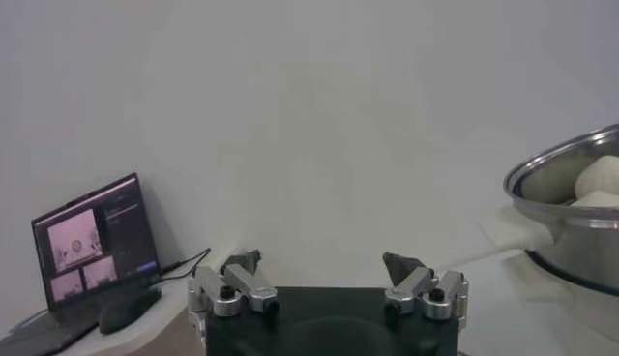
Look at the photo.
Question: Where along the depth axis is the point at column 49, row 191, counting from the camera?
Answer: 0.83 m

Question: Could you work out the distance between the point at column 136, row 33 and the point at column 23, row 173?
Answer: 0.50 m

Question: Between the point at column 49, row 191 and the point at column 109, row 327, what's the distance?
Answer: 0.57 m

